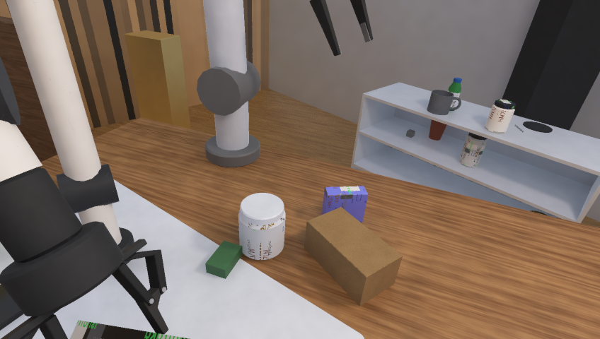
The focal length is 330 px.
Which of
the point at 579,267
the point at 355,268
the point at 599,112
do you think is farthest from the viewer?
the point at 599,112

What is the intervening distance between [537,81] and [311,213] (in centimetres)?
142.5

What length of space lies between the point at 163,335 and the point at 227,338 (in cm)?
22.0

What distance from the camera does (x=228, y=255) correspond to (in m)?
0.56

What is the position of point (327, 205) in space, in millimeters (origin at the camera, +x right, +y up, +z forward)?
(55, -72, 654)

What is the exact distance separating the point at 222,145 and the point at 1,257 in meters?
0.47

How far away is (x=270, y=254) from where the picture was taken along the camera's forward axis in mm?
577

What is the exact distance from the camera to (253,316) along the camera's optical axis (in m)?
0.49

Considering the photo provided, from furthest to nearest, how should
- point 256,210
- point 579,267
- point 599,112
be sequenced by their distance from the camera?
point 599,112 > point 579,267 > point 256,210

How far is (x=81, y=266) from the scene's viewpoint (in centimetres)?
24.2

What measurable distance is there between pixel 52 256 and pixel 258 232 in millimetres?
332

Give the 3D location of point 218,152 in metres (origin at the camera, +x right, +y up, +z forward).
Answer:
(-0.203, 0.042, 0.835)

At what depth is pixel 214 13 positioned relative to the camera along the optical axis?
689mm

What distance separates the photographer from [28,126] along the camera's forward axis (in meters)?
1.99

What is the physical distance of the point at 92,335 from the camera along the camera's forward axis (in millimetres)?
319

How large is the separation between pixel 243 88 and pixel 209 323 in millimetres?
491

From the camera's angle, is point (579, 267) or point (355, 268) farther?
point (579, 267)

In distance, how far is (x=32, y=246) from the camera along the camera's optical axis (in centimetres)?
23.6

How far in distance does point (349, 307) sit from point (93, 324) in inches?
13.40

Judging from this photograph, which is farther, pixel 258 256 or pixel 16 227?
pixel 258 256

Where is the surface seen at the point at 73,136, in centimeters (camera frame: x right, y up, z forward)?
(-30.6, 4.5, 45.1)

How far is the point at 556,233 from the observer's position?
2.295 feet

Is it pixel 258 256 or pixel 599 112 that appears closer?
pixel 258 256
